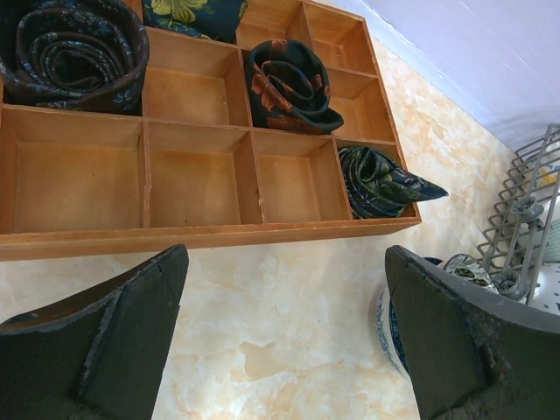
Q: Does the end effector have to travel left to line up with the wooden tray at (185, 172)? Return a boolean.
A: true
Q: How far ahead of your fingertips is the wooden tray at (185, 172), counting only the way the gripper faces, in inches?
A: around 5.2 in
